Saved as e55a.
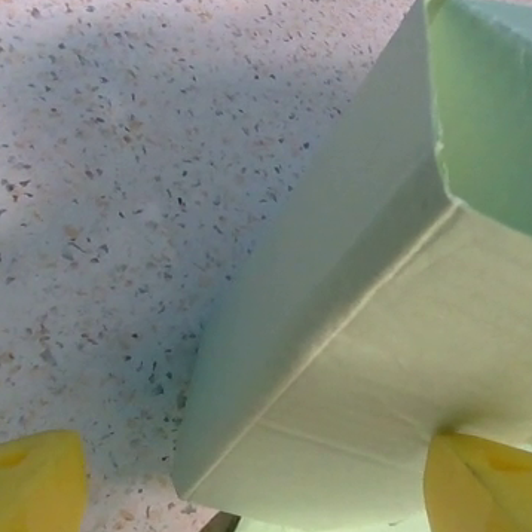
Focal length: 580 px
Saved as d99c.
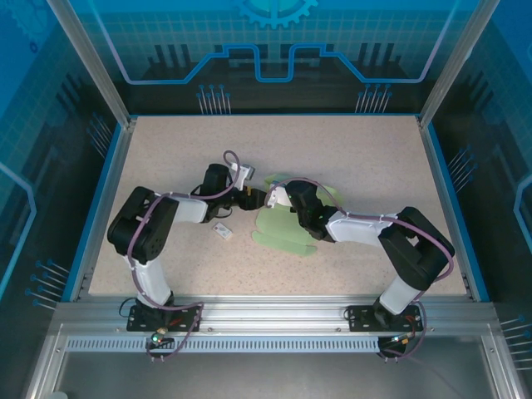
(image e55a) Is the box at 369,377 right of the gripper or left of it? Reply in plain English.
The side of the gripper that the box at 369,377 is on is the right.
